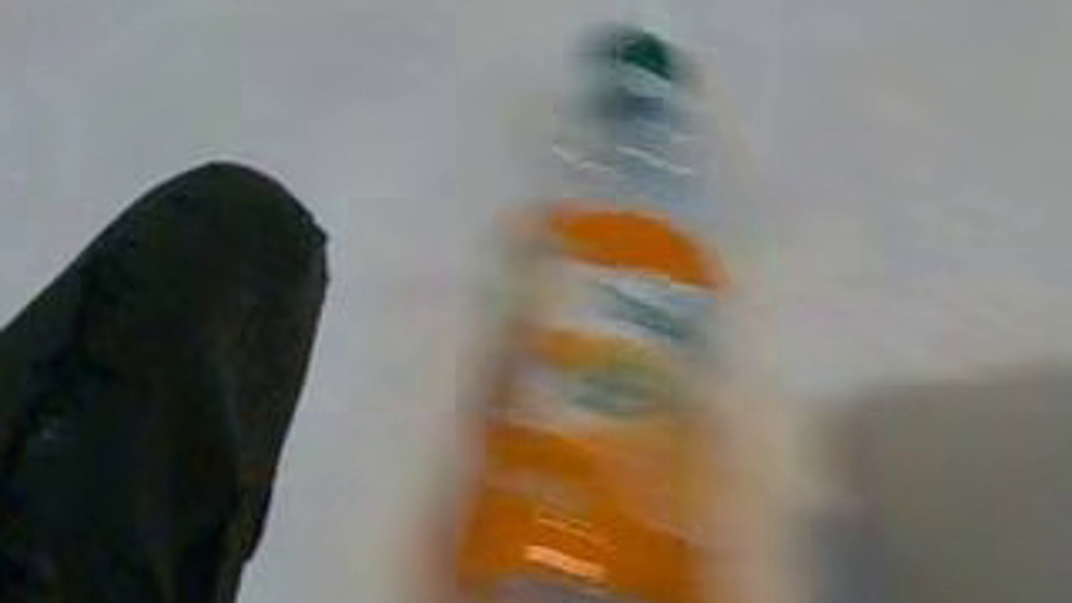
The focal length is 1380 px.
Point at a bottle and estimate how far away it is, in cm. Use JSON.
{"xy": [577, 547], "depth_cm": 24.4}
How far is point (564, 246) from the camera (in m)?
0.296
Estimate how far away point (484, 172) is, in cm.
38.0
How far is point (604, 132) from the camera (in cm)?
35.7
